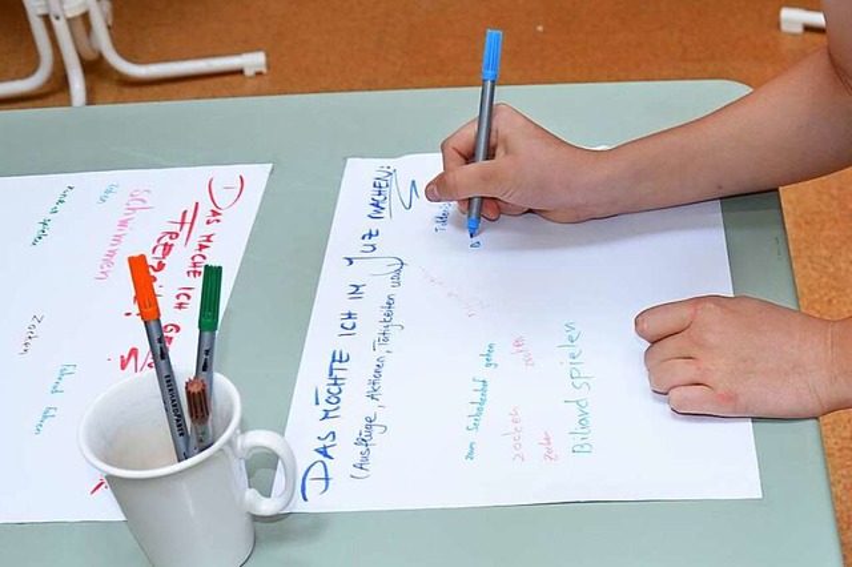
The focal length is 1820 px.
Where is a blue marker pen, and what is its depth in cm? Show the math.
Position in the image: (486, 117)
Edges: (473, 234), (494, 29)
Size in the image = √((494 − 473)² + (234 − 29)²) = 206 px
Physical size ≈ 13.7 cm
Distance = focal length × physical size / size in the image = 1820 × 13.7 / 206 = 121.0 cm
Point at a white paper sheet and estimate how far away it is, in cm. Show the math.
Position in the image: (501, 358)
Edges: (309, 342), (748, 422)
Size in the image = √((748 − 309)² + (422 − 342)²) = 446 px
Physical size ≈ 27.8 cm
Distance = focal length × physical size / size in the image = 1820 × 27.8 / 446 = 113.4 cm
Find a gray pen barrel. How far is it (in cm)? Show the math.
Position in the image: (482, 139)
Edges: (473, 217), (489, 81)
Size in the image = √((489 − 473)² + (217 − 81)²) = 137 px
Physical size ≈ 9.4 cm
Distance = focal length × physical size / size in the image = 1820 × 9.4 / 137 = 124.9 cm
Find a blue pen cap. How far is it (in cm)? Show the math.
Position in the image: (491, 55)
Edges: (489, 80), (494, 29)
Size in the image = √((494 − 489)² + (80 − 29)²) = 51 px
Physical size ≈ 3.3 cm
Distance = focal length × physical size / size in the image = 1820 × 3.3 / 51 = 117.8 cm
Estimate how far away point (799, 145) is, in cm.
125.2
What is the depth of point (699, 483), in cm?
103.6
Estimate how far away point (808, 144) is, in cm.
125.2
